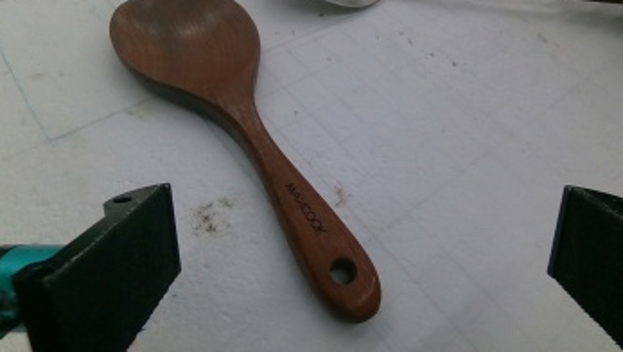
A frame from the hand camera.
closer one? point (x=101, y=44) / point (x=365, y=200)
point (x=365, y=200)
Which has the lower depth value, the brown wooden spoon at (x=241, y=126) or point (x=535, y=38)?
the brown wooden spoon at (x=241, y=126)
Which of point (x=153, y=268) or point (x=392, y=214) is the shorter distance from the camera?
point (x=153, y=268)
